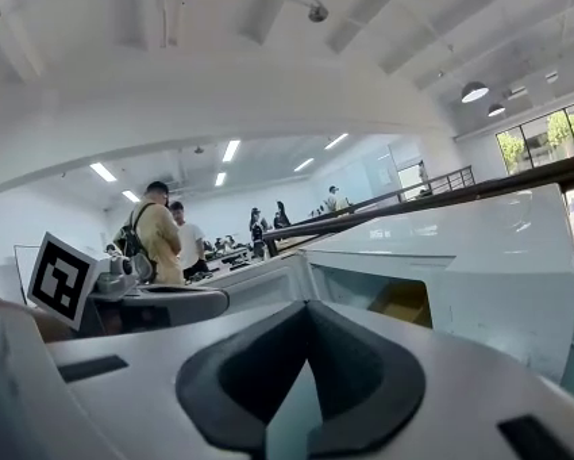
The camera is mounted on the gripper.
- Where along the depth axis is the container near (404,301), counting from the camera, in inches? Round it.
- 16 inches
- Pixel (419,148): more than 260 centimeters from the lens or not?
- yes
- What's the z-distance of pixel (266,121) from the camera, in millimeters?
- 2260 millimeters
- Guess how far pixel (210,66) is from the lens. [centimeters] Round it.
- 196 centimeters
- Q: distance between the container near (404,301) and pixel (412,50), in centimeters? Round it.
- 464 centimeters
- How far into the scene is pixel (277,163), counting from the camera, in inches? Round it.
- 207 inches
